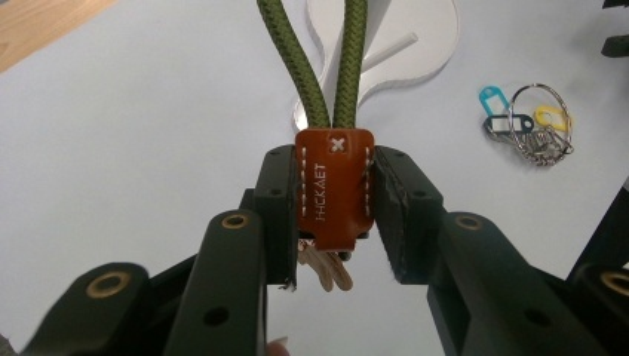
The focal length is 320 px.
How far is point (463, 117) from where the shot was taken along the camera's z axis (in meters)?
0.336

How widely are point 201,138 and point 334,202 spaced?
0.738ft

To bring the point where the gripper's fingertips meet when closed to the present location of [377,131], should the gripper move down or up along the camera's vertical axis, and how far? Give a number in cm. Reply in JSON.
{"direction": "up", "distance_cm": 4.2}

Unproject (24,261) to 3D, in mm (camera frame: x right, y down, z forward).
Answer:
(-223, 64, 246)

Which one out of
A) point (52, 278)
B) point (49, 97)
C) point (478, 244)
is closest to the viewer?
point (478, 244)

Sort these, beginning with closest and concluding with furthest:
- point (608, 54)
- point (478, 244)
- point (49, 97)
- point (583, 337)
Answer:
point (583, 337) < point (478, 244) < point (49, 97) < point (608, 54)

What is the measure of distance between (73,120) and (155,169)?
0.271ft

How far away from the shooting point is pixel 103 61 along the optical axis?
0.292 m

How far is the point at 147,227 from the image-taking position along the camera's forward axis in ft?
0.870

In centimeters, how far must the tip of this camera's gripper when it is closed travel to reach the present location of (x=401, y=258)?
4.0

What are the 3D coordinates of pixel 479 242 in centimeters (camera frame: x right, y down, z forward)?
(3.5, 1.4, 6.8)

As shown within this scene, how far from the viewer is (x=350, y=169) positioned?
96 mm

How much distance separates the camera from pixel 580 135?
13.90 inches

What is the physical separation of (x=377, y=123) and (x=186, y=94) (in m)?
0.184

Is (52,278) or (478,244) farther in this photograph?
(52,278)

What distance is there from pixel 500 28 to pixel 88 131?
44.3 centimetres

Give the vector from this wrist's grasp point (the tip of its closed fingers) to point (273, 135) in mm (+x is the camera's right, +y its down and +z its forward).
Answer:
(-43, -35, 193)

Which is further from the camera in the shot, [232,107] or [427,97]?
[427,97]

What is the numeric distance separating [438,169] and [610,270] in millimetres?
263

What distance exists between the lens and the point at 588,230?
327 mm

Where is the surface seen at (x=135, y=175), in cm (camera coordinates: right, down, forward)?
(-15.3, -0.2, 27.3)

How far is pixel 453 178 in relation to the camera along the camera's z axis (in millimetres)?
317

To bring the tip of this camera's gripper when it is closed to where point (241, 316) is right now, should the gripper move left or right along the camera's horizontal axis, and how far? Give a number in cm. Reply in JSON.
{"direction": "left", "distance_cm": 1.6}

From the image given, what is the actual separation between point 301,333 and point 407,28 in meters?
0.312

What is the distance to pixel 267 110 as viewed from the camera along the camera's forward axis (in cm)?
30.5

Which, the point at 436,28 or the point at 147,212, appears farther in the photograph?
the point at 436,28

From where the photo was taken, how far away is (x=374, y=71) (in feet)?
1.043
